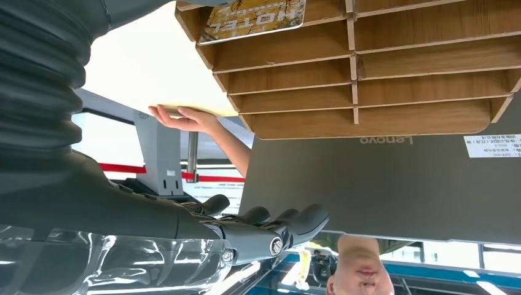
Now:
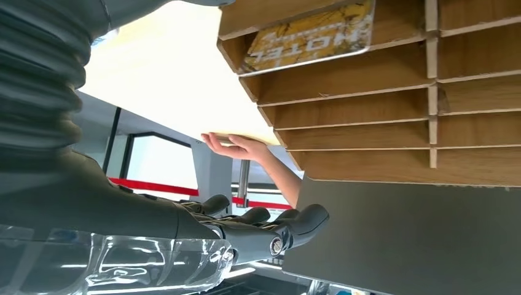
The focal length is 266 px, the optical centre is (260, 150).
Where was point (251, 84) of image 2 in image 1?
[207, 53]
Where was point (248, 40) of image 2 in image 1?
[203, 12]
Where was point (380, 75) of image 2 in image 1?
[314, 46]
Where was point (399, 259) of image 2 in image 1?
[333, 201]
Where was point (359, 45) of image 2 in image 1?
[296, 22]
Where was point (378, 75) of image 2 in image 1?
[312, 46]
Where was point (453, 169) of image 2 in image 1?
[370, 124]
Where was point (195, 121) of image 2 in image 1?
[141, 93]
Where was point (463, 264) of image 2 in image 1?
[379, 200]
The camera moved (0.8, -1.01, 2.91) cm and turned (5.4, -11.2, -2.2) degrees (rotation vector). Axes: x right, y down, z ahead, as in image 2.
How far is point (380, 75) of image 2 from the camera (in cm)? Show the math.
Match in image 1: (314, 46)
Lens distortion: small
Without the rotation = (314, 46) rotated by (-5.4, 11.2, 2.2) degrees = (372, 72)
Disparity in x = 372 - 380 = -8 px, too small to triangulate
Estimated depth ~ 14.3 cm
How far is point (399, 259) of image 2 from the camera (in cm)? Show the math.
Match in image 1: (333, 201)
Lens distortion: small
Without the rotation = (333, 201) rotated by (-5.4, 11.2, 2.2) degrees = (393, 237)
Disparity in y = 237 - 259 = -22 px
Pixels from centre = 237 - 150 = 87 px
Depth = (focal length * move down - pixels from centre * move ahead) / disparity = (266 * (-1.01) - 87 * 2.91) / (-22) = (-268.66 - 253.17) / (-22) = -521.83 / (-22) = 23.7 cm
